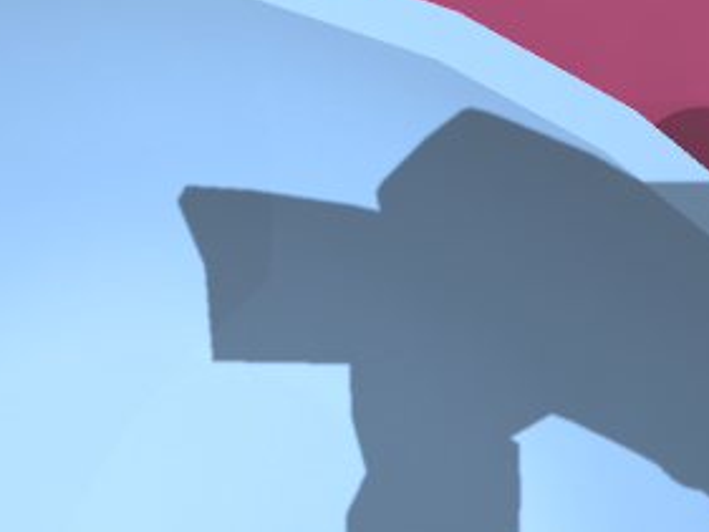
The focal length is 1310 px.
Q: Find the distance between the bowl @ <230, 487> and the camera.
A: 12.8cm
Q: Could you estimate how far point <271, 298> is from the camera?
A: 12.1cm
Q: Hey, which is nearer the camera, point <263, 69> or point <460, 334>?
A: point <263, 69>
Q: Tell me the distance from the viewpoint to point <293, 99>.
A: 9.8cm
Q: From this vantage point, how far off is point <415, 336>?
A: 12.0cm
Q: For this image, determine the depth of point <54, 215>.
A: 11.6cm
Q: From point <271, 298>, how far is the bowl @ <230, 487>?
A: 2.0cm
